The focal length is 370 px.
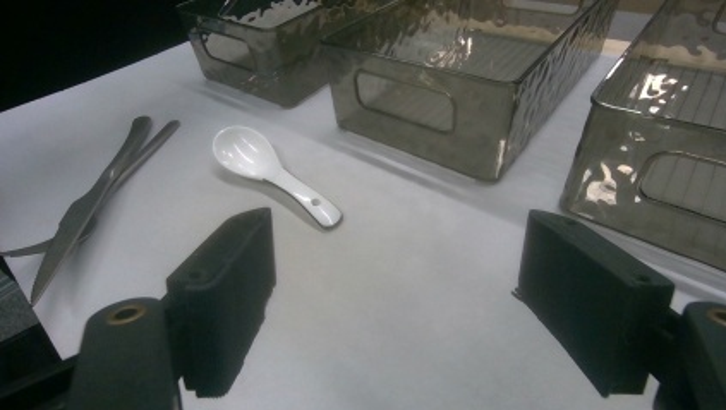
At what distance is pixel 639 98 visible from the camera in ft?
1.067

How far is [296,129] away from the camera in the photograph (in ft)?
1.111

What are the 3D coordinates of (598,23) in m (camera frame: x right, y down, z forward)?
(0.204, -0.158, 0.322)

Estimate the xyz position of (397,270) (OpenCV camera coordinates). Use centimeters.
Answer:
(2.0, 3.8, 21.9)

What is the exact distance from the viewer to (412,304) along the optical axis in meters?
0.202

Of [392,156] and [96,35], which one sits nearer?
[392,156]

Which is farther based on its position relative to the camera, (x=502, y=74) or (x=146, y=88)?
(x=146, y=88)

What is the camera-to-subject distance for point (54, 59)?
0.580m

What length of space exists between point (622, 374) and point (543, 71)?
0.218 metres

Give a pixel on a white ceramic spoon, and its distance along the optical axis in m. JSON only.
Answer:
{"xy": [258, 162], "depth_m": 0.296}

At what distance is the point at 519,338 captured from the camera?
0.183 m

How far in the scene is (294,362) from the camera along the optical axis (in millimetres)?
185

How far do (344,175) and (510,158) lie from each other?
12.1 cm

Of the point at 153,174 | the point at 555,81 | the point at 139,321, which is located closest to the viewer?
the point at 139,321

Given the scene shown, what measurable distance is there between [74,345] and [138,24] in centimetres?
63.2

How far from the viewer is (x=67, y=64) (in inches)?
23.42

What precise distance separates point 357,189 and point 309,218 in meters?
0.042

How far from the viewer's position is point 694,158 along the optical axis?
0.571ft
